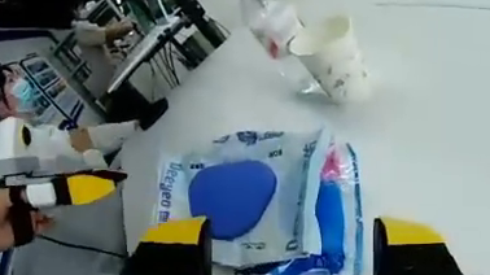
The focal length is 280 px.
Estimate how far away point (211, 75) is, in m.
0.625
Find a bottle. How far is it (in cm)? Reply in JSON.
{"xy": [267, 14], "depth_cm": 29.3}
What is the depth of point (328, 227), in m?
0.195
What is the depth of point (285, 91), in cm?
39.4
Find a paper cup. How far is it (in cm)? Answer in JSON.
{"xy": [328, 51], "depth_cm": 25.2}
